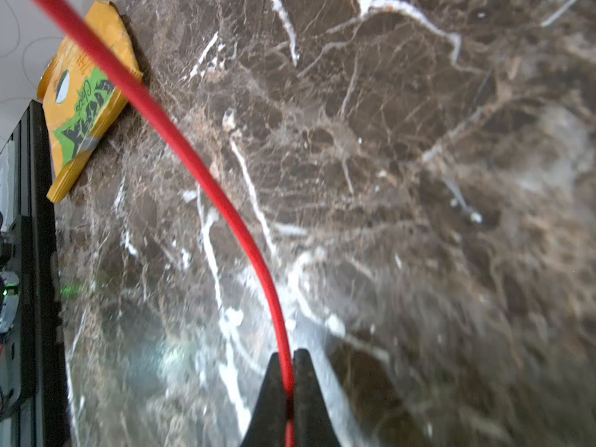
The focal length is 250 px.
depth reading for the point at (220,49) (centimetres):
19
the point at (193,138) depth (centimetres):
18
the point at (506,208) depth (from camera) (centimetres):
9
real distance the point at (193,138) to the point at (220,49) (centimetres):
7
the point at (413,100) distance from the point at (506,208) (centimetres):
6
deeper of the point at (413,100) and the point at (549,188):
point at (413,100)
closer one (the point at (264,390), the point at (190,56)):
point at (264,390)
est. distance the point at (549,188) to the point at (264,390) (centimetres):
11
